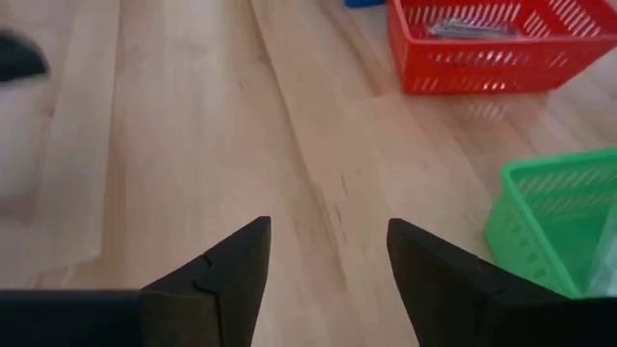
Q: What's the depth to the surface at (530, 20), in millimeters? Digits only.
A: 282
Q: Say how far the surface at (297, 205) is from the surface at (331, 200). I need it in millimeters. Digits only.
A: 23
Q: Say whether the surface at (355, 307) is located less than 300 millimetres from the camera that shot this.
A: Yes.
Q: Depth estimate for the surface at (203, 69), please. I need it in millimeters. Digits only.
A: 278
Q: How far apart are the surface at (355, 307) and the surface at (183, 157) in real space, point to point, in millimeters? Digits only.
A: 155
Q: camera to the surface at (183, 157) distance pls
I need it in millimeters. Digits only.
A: 228
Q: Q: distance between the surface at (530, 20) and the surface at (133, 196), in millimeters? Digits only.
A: 363
